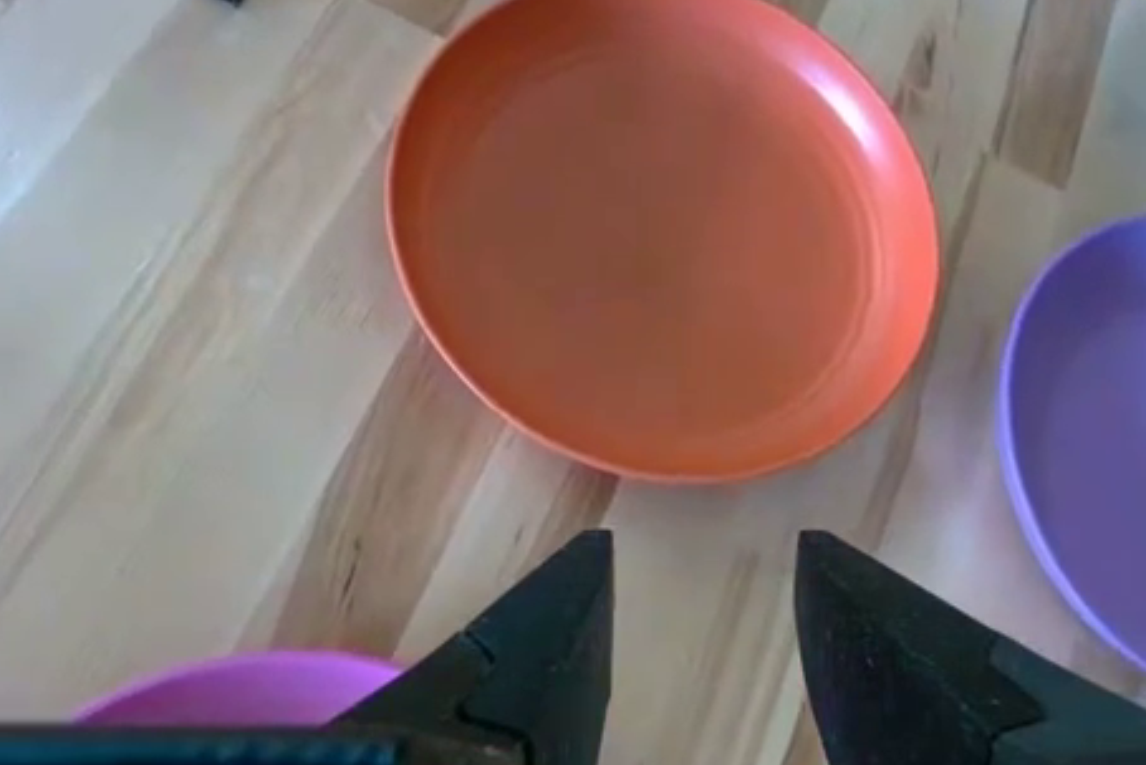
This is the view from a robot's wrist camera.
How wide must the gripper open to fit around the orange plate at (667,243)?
Around 7.8 inches across.
